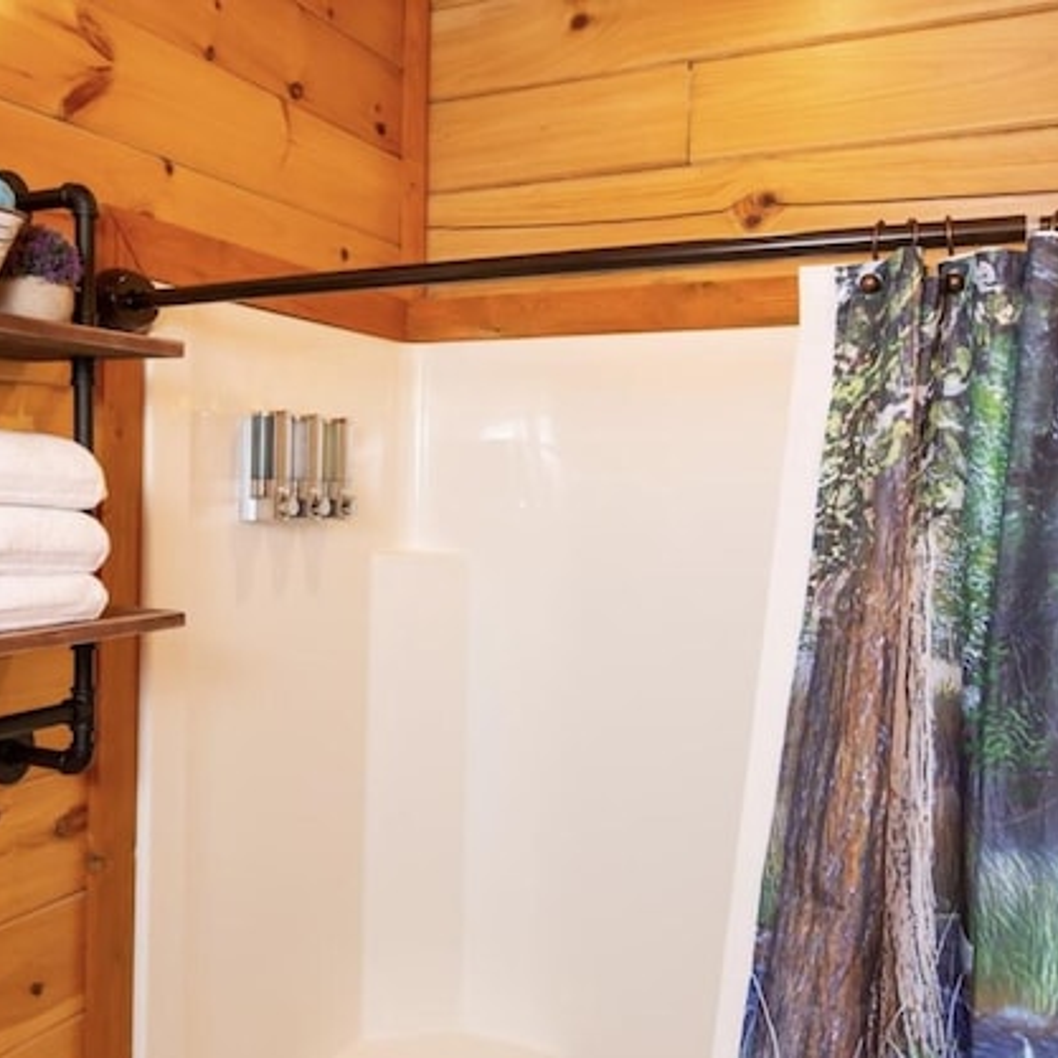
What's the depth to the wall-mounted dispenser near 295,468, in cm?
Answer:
~240.1 cm
